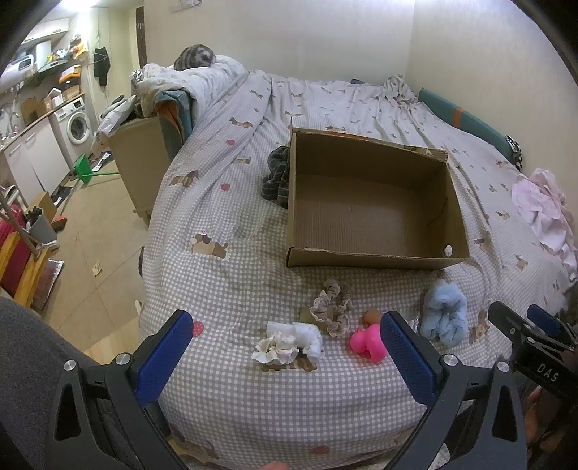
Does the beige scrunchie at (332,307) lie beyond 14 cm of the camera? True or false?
true
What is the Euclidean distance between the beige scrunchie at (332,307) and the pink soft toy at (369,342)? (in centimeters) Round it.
6 cm
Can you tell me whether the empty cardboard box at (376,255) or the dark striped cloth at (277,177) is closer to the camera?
the empty cardboard box
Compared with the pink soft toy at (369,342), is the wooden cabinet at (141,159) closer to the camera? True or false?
false
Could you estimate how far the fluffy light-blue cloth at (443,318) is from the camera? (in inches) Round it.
10 in
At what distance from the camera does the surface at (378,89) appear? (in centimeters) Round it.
125 cm
